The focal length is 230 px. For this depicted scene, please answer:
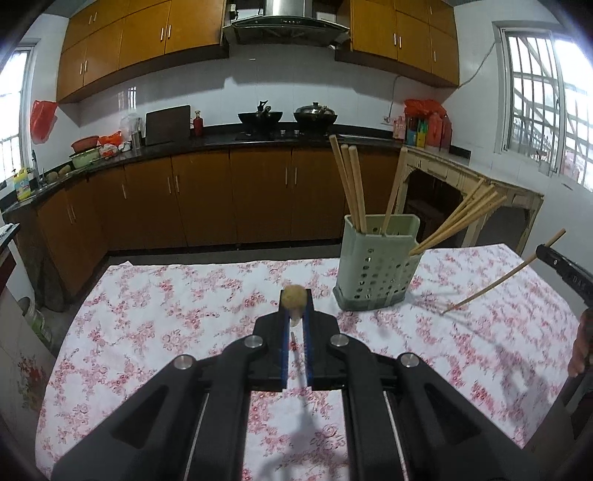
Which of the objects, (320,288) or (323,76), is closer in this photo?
(320,288)

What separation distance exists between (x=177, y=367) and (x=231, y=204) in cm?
145.7

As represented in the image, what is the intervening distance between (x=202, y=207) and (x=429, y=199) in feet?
5.16

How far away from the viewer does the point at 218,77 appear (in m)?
1.43

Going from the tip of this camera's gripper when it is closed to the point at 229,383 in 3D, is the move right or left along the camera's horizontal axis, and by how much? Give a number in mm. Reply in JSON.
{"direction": "left", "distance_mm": 20}

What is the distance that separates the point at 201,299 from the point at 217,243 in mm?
1279

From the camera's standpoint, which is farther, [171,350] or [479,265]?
[479,265]

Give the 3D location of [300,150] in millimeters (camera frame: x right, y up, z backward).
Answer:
(28, 562, -1331)

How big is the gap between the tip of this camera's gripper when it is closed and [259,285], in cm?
28.4

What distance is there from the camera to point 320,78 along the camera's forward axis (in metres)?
1.55

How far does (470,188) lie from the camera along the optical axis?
0.83 m

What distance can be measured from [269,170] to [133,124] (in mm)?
1360

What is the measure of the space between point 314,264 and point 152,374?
359 millimetres

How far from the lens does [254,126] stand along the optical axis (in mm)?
1388

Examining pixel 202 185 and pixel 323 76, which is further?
pixel 323 76

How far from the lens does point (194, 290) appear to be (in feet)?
1.24

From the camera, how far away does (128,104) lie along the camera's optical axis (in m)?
1.34

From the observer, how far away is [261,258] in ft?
5.10

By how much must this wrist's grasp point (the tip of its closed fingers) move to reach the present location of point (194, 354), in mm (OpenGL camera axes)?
(-141, -123, -137)

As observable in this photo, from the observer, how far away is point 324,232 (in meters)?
1.67

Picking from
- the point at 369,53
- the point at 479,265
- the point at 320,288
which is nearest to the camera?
the point at 320,288

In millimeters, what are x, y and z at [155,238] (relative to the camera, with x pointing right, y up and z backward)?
(-1040, 21, -1461)

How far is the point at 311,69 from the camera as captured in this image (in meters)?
1.50

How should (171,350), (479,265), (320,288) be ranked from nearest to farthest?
1. (171,350)
2. (320,288)
3. (479,265)

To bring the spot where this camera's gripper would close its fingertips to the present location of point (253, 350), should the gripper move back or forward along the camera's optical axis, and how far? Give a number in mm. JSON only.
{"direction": "back", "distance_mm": 57}

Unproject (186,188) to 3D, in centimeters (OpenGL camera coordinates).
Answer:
(-70.6, 34.0, -132.1)

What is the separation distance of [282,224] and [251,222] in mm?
216
